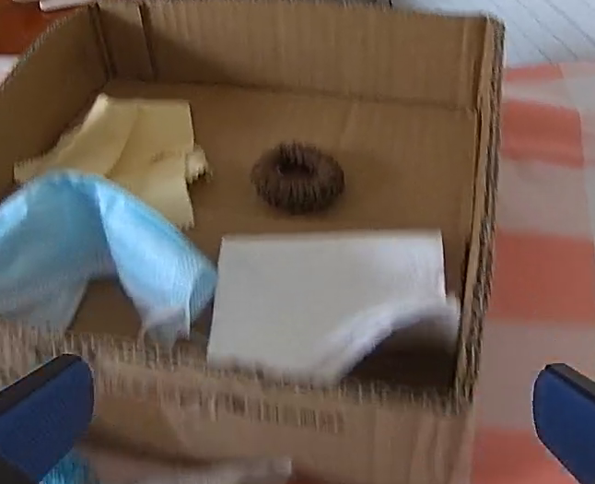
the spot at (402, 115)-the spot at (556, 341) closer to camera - The spot at (556, 341).
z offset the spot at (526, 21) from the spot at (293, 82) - 18.3 cm.
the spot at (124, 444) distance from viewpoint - 25.3 cm.
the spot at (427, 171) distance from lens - 35.4 cm.
